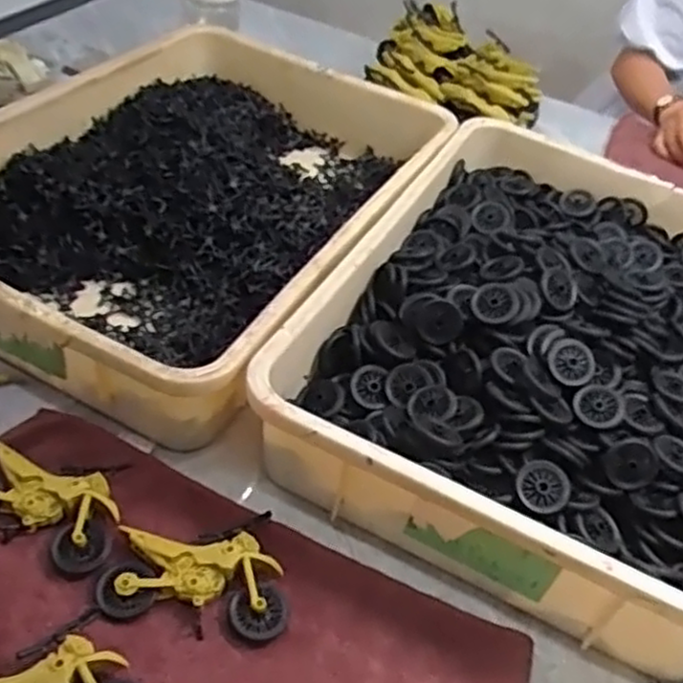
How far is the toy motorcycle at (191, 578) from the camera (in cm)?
47.9
